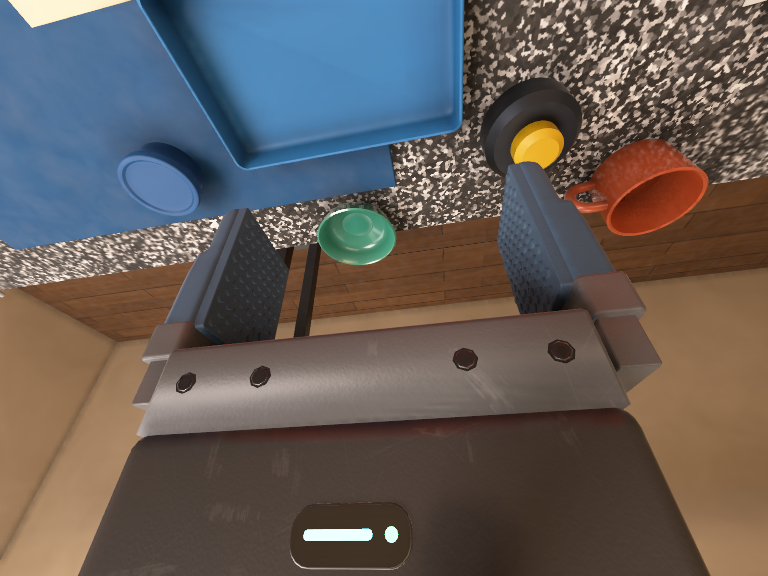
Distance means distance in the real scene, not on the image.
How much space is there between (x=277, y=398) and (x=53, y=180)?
0.481 m

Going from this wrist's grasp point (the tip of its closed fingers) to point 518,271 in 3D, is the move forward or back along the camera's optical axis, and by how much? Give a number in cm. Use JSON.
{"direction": "back", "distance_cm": 2.0}

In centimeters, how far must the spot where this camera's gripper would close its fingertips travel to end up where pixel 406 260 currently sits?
149.5

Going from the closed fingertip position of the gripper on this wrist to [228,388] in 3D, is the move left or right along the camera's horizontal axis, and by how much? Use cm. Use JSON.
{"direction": "left", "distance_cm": 3.2}

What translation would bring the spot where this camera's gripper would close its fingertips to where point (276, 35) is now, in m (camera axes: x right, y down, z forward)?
(-0.085, -0.177, 0.126)

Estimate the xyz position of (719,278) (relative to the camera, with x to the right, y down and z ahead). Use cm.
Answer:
(181.8, -5.1, 172.4)

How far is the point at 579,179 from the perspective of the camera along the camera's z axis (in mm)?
382

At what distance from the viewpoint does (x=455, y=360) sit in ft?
0.205

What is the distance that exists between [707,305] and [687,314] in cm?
12.1

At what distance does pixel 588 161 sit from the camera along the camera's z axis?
363mm

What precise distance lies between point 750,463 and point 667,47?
1.790m

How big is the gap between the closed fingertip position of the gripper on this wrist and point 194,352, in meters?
0.080

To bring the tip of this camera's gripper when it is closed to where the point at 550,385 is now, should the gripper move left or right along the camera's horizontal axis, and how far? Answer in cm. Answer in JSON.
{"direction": "right", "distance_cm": 3.1}

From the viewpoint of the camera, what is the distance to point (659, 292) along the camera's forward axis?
173.9 cm

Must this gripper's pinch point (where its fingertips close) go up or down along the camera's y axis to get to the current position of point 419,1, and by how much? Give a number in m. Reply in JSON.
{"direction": "up", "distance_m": 0.191}

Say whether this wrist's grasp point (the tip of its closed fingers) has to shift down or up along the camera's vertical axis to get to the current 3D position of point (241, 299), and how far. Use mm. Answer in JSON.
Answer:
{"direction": "down", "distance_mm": 29}

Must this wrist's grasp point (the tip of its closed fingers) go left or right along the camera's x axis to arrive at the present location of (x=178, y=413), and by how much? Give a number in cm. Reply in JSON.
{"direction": "left", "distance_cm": 4.2}

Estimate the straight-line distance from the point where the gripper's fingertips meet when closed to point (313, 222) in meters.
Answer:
0.320

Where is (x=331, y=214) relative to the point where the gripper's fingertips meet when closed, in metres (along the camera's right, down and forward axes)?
(-0.060, -0.061, 0.244)

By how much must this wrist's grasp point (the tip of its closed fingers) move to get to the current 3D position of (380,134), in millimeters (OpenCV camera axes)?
(-2, -123, 179)
